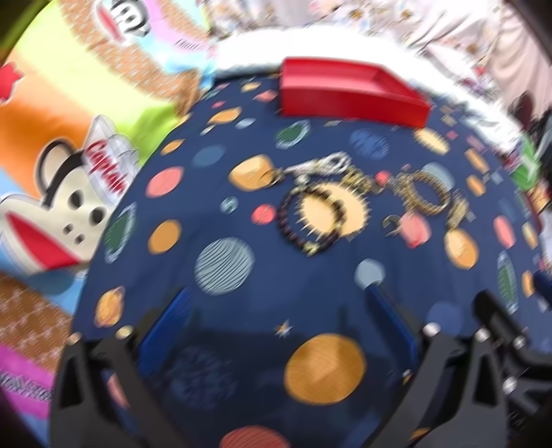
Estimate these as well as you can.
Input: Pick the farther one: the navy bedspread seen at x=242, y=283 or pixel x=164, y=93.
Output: pixel x=164, y=93
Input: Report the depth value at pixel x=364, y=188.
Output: around 7.8 in
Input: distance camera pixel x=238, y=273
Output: around 6.2 in
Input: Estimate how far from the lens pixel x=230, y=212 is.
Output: around 7.5 in
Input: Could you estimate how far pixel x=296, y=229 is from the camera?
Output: around 7.0 in
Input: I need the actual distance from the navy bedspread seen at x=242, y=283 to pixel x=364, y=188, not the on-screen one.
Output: around 5.8 in
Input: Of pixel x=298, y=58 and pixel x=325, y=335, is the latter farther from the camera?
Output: no
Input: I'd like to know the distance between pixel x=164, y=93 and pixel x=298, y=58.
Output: around 11.9 in
